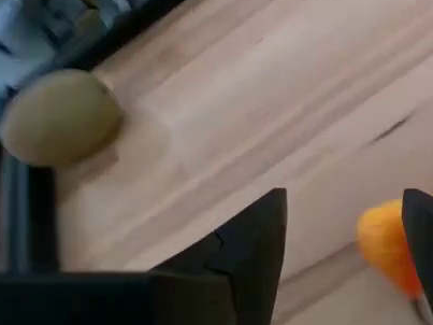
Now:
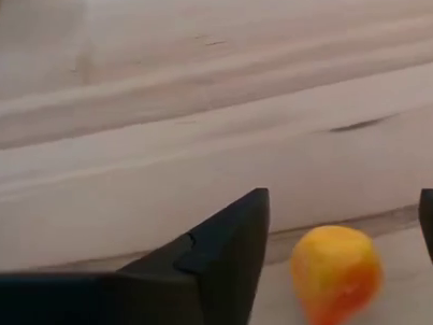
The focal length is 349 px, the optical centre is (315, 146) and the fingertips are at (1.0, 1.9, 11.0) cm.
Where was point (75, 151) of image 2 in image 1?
[189, 234]
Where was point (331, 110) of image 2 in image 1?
[365, 126]
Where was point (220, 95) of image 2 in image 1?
[278, 150]
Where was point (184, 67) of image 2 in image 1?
[246, 141]
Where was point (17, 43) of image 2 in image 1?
[135, 174]
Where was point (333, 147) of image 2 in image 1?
[377, 154]
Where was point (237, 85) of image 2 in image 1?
[288, 137]
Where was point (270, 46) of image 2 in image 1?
[303, 98]
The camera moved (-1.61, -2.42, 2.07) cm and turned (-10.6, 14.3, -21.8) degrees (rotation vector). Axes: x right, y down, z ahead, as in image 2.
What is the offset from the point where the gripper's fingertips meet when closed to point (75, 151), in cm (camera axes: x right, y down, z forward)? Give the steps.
Same point in image 1: (189, 234)
Lens distortion: small
Corrected for the turn = (189, 234) rotated by (10.6, -14.3, 21.8) degrees = (68, 100)
Shift in y = 100 - 151 = -51 px
Pixels from centre = 100 - 146 = -46 px
Depth = (focal length · move down - pixels from centre · move ahead) / shift = (349 · (-2.42) - (-46) · 2.07) / (-51) = (-844.58 - (-95.22)) / (-51) = -749.36 / (-51) = 14.7 cm
Right of the camera = (x - centre x) · depth / focal length = (75 - 315) · 14.7 / 349 = -10.1 cm
Down from the camera = (y - centre y) · depth / focal length = (151 - 146) · 14.7 / 349 = 0.2 cm
Offset = (right, down, depth) - fingertips = (-10.1, 0.2, 14.7) - (1.0, 1.9, 11.0) = (-11.1, -1.7, 3.7) cm
Would the fingertips close on that exact spot? no
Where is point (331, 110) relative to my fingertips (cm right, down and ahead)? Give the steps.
Same point in image 1: (365, 126)
Lens distortion: small
Corrected for the turn = (365, 126) rotated by (10.6, -14.3, 21.8) degrees = (296, 65)
Shift in y = 65 - 110 = -45 px
Pixels from centre = 65 - 146 = -81 px
Depth = (focal length · move down - pixels from centre · move ahead) / shift = (349 · (-2.42) - (-81) · 2.07) / (-45) = (-844.58 - (-167.67)) / (-45) = -676.91 / (-45) = 15.0 cm
Right of the camera = (x - centre x) · depth / focal length = (331 - 315) · 15.0 / 349 = 0.7 cm
Down from the camera = (y - centre y) · depth / focal length = (110 - 146) · 15.0 / 349 = -1.5 cm
Offset = (right, down, depth) - fingertips = (0.7, -1.5, 15.0) - (1.0, 1.9, 11.0) = (-0.3, -3.4, 4.0) cm
Would the fingertips close on that exact spot? no
